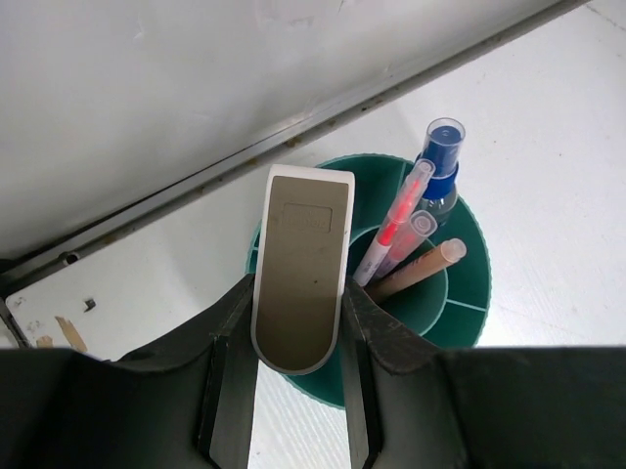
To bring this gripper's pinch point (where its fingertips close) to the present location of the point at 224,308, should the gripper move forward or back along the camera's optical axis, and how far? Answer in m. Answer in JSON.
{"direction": "back", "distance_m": 0.044}

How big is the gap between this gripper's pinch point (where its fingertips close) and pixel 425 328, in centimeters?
8.1

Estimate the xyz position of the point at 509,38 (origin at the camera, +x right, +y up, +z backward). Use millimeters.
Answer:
(181, 189, -355)

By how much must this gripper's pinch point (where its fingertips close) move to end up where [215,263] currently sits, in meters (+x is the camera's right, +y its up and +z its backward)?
(-0.071, -0.002, -0.143)

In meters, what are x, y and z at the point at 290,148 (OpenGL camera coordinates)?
(-0.022, 0.082, -0.342)

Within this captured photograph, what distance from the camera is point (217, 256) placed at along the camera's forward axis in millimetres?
293

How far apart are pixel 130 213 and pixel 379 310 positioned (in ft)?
0.895

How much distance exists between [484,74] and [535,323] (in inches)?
9.08

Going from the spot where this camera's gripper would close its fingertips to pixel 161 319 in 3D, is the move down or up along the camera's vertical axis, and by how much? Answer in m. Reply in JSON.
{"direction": "down", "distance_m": 0.043}

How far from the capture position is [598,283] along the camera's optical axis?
1.167 feet

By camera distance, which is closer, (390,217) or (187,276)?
(390,217)

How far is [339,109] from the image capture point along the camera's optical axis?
1.113ft

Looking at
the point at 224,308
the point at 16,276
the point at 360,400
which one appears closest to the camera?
the point at 360,400

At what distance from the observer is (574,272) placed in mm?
352

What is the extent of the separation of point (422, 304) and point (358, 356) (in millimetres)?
139

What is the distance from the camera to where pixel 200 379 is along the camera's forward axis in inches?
2.68

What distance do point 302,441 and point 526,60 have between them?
39.2 cm

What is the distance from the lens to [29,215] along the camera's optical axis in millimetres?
251

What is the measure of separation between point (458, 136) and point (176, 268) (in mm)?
216

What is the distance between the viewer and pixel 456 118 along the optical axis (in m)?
0.338

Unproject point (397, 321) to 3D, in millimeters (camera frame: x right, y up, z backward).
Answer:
(20, -20, -95)

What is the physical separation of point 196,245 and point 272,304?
18.7cm

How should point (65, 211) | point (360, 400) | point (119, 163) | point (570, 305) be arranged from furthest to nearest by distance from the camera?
point (570, 305)
point (65, 211)
point (119, 163)
point (360, 400)

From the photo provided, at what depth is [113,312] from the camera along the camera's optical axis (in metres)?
0.278

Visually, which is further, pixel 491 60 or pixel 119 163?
pixel 491 60

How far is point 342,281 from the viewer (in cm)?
12.2
